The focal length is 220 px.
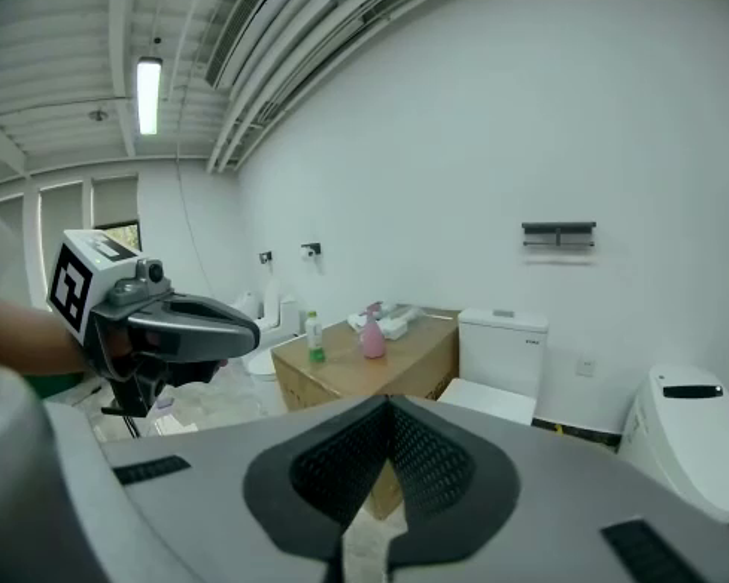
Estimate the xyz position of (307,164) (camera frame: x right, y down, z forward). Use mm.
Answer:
(-538, -1146, 1887)

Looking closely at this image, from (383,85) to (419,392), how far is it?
1763 mm

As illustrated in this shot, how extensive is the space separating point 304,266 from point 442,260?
1.482 metres

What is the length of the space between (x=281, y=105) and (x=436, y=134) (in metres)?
1.911

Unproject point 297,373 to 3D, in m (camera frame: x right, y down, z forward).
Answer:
(-0.249, 0.300, 0.801)

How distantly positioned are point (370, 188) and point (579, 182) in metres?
1.182

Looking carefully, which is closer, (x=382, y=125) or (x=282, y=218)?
(x=382, y=125)

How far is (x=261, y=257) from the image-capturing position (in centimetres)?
287.8

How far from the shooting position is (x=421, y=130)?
3.506 ft

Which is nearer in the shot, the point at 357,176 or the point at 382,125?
the point at 382,125

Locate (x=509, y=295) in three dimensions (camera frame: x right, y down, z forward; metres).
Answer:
(0.692, 0.025, 0.951)

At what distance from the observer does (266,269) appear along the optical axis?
3054mm

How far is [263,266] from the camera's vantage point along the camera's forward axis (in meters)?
3.124

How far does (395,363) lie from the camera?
0.784 meters

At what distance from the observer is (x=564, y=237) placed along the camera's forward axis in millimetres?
719

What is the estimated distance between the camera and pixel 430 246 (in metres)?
1.209

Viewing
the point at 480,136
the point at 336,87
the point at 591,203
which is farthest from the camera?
the point at 336,87

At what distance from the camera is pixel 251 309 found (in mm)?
3033

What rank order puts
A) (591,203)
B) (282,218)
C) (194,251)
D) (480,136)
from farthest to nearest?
(194,251) → (282,218) → (480,136) → (591,203)

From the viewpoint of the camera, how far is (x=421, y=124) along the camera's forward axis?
1056 millimetres

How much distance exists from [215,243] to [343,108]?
299.8 centimetres

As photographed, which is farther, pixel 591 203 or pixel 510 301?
pixel 510 301

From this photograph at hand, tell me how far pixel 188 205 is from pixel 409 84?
358.8 centimetres
